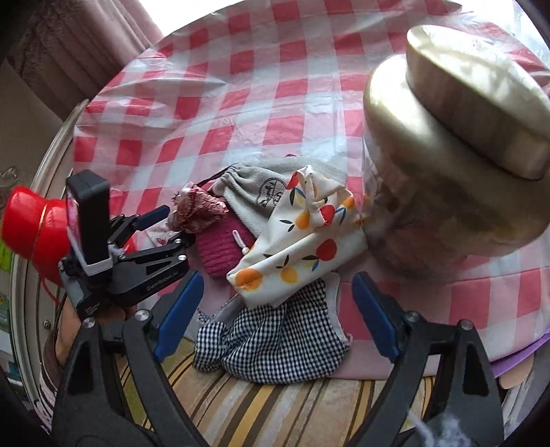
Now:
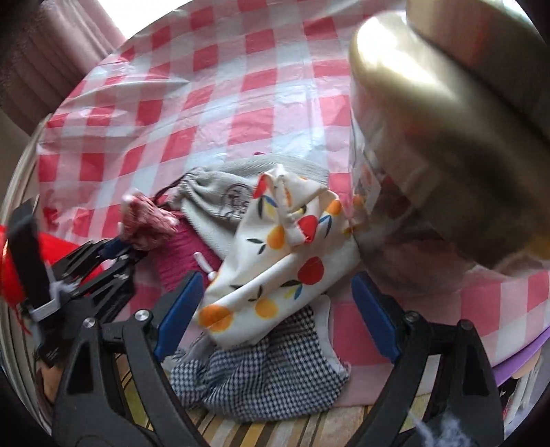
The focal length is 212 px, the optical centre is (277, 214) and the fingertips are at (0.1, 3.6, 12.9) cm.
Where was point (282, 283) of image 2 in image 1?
[303, 256]
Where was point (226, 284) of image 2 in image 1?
[260, 253]
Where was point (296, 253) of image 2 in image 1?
[317, 233]
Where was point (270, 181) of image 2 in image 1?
[301, 177]
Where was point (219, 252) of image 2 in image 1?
[254, 231]
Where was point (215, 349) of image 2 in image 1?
[240, 313]
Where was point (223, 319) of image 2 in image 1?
[255, 281]
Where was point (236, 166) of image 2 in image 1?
[272, 164]
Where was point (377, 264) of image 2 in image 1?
[381, 253]
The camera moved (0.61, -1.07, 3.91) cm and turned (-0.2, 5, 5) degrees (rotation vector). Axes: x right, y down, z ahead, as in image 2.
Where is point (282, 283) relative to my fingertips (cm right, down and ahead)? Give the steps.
Same point in image 1: (303, 256)
Lens distortion: small
Corrected for the turn = (303, 256) rotated by (0.2, -5, -5) degrees = (288, 253)
Shift in y = 253 − 283 = -30 px
Pixels from centre = 253 − 214 = 39 px
Depth = (focal length × move down − pixels from centre × move ahead) ÷ shift = (212 × (-1.07) − 39 × 3.91) ÷ (-30) = (-226.84 − 152.49) ÷ (-30) = -379.33 ÷ (-30) = 12.6 cm
Right of the camera ≈ 0.3 cm
Down from the camera ≈ 4.3 cm
Offset = (right, down, depth) − fingertips = (0.3, 4.3, 12.6) − (0.1, 3.6, 12.9) = (0.2, 0.7, -0.3) cm
Is that point where the fingertips would close? yes
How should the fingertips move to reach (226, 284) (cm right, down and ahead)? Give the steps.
Same point in image 1: (260, 253)
Lens distortion: too large to triangulate
Estimated depth ≈ 11.7 cm
Right of the camera ≈ -3.1 cm
Down from the camera ≈ 4.1 cm
Offset = (right, down, depth) − fingertips = (-3.1, 4.1, 11.7) − (0.1, 3.6, 12.9) = (-3.2, 0.5, -1.2) cm
Is that point where the fingertips would close? maybe
